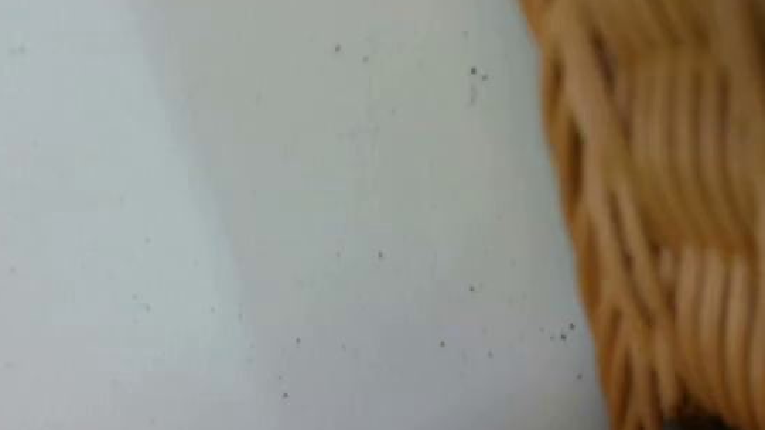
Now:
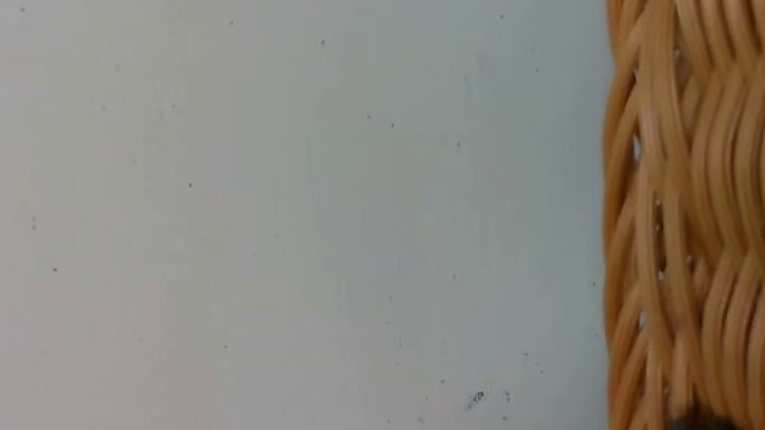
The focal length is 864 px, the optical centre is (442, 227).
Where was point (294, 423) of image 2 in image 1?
out of view
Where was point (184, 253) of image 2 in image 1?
out of view
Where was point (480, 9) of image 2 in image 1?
[558, 369]
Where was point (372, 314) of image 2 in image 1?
out of view
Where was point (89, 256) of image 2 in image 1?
out of view
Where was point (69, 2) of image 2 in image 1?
out of view
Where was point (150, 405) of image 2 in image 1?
out of view
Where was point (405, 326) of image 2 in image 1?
out of view
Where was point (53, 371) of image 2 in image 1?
out of view
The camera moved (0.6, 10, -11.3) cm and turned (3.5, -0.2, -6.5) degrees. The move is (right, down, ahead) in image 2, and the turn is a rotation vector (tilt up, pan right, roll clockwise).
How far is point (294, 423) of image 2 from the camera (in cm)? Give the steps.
In image 1: out of view, so can't triangulate
Depth ~ 22.6 cm
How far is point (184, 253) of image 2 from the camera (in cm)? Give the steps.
In image 1: out of view, so can't triangulate
Depth ~ 21.0 cm
